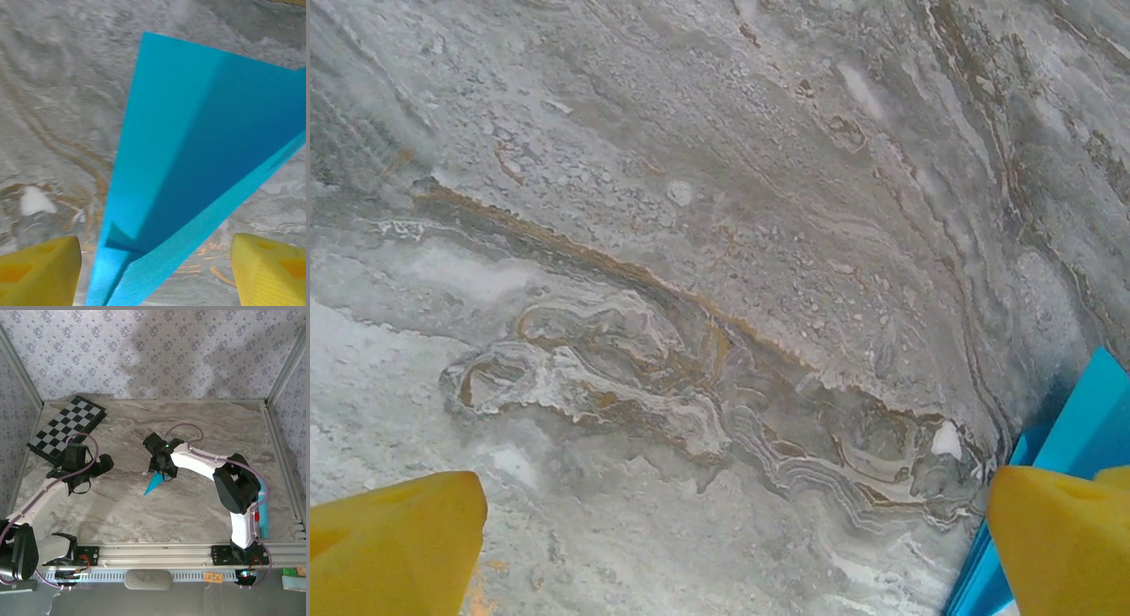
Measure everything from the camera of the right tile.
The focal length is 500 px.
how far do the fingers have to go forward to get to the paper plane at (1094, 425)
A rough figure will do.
0.15 meters
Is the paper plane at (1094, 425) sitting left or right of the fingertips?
Right
